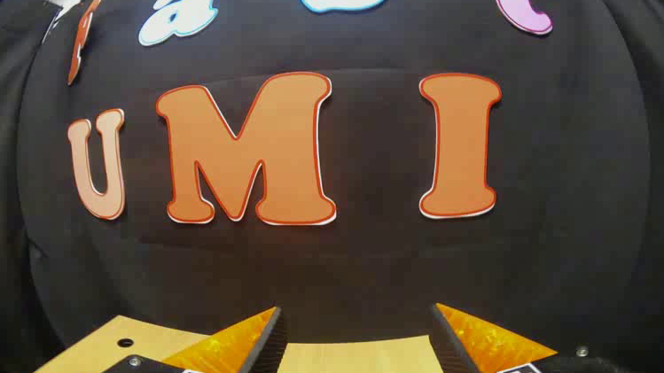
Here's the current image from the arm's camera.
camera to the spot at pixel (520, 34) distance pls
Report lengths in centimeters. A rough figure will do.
41 cm.
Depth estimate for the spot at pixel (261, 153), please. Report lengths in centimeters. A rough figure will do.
51 cm.
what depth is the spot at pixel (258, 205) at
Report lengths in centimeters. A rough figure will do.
52 cm.
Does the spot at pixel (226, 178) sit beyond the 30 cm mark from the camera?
Yes.
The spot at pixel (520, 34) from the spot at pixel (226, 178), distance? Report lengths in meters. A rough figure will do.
0.70 m.
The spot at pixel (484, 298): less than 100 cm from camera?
Yes.
